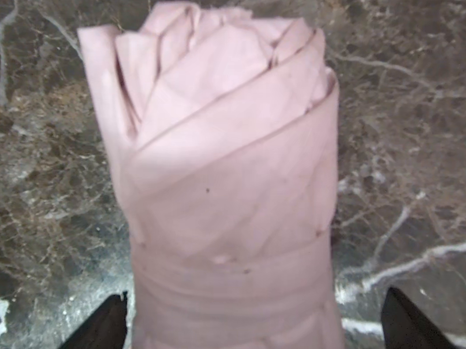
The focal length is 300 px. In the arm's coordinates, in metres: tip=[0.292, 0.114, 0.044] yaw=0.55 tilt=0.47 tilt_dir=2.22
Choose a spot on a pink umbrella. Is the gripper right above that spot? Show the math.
Pink umbrella: pixel (213, 88)
Going straight down, the gripper lands at: (254, 314)
Gap right in the picture ≈ -0.009 m
Gap up in the picture ≈ 0.063 m
Picture right, in the arm's axes = (cos(yaw), sin(yaw)) = (cos(0.55), sin(0.55)) = (0.853, 0.523)
Picture up, in the arm's axes = (-sin(yaw), cos(yaw)) = (-0.523, 0.853)
Move = gap right * picture right + gap up * picture up = -0.009 * (0.853, 0.523) + 0.063 * (-0.523, 0.853) = (-0.041, 0.049) m
New position = tip + move = (0.292, 0.114) + (-0.041, 0.049) = (0.251, 0.163) m
Distance to move = sqrt((-0.041)^2 + 0.049^2) = 0.064 m
Lined up (within 0.02 m)? 0.064 >= 0.02, so no
